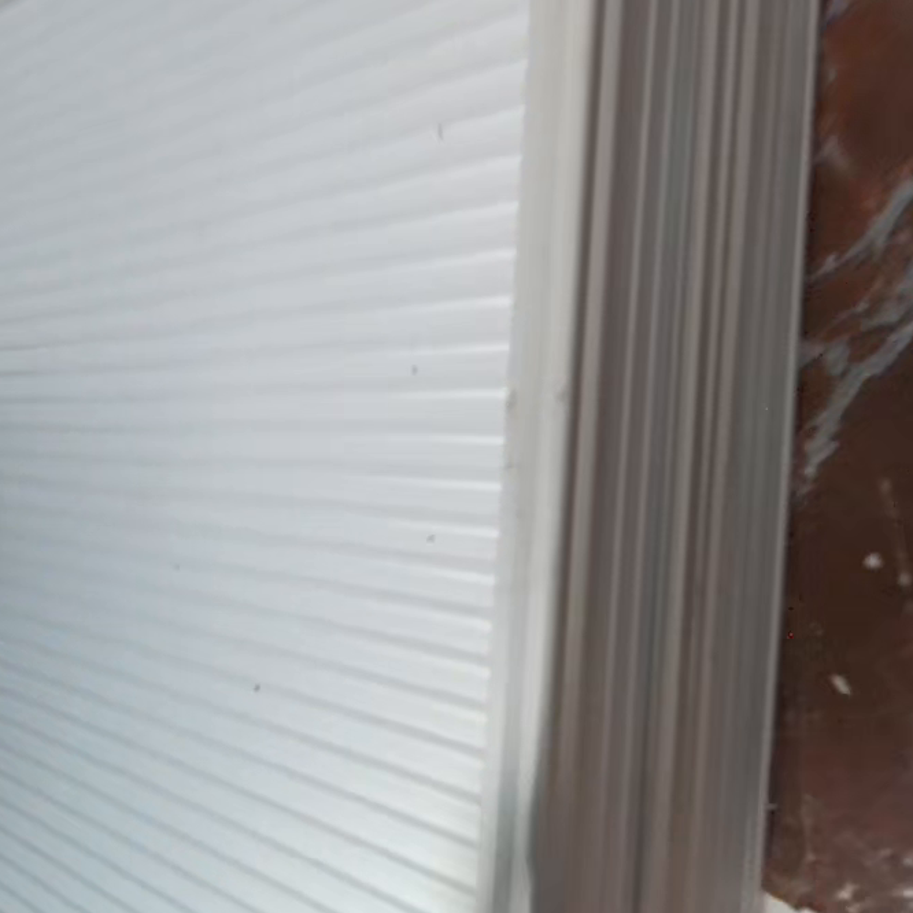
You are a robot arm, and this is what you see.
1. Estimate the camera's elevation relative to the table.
14.4 cm
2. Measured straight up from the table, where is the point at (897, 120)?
0.0 cm
